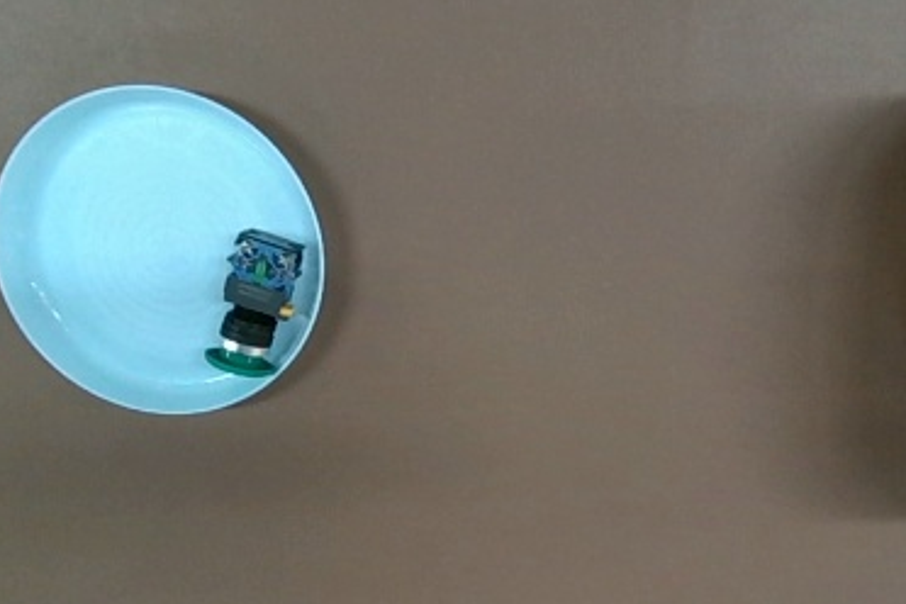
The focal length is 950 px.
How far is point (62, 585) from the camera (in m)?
0.603
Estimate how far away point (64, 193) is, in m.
0.533
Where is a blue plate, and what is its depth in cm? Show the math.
Location: (132, 186)
Edge pixels: (47, 359), (266, 140)
Size in pixels = √((266 − 47)² + (359 − 140)²) = 310 px
Real size ≈ 18.3 cm
Depth = focal length × real size / size in pixels = 950 × 18.3 / 310 = 56.1 cm
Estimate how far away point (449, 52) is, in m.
0.516
